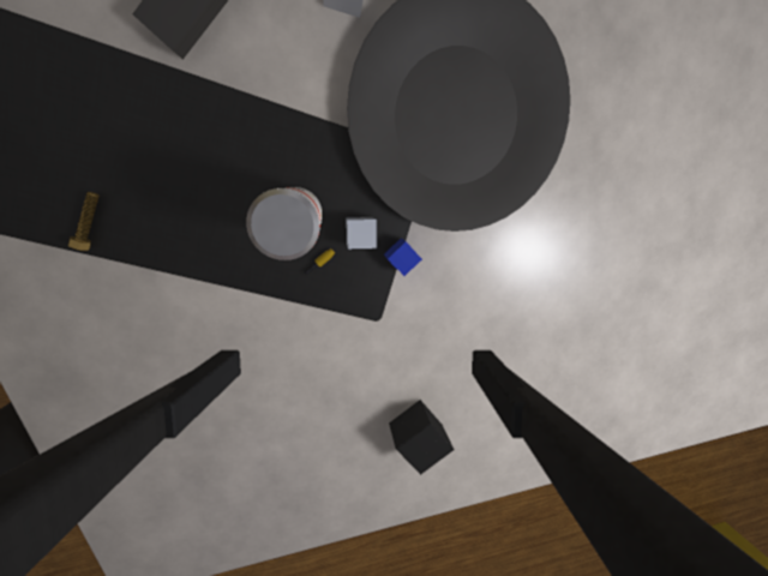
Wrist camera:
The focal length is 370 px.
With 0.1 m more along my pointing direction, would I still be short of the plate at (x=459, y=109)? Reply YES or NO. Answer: YES.
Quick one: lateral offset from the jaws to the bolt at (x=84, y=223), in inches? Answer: Roughly 11.2 in left for the bolt at (x=84, y=223).
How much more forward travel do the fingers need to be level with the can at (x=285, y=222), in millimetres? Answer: Roughly 145 mm ahead of the tips.
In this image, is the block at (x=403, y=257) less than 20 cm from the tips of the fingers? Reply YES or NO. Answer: NO.
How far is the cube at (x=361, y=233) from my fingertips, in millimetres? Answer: My estimate: 265 mm.
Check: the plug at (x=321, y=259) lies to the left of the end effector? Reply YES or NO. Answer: YES.
